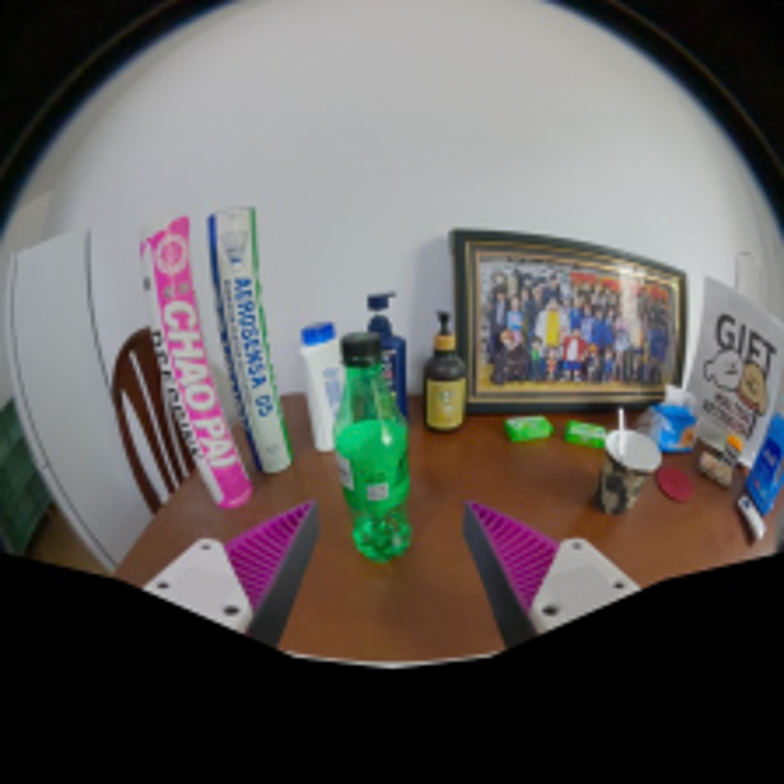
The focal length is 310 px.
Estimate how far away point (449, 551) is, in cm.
31.7
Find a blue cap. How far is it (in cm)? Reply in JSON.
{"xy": [316, 334], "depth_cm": 44.3}
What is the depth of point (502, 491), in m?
0.396
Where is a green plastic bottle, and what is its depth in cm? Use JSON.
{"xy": [372, 435], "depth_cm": 23.7}
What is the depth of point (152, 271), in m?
0.232
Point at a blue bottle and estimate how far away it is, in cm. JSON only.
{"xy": [393, 348], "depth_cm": 46.9}
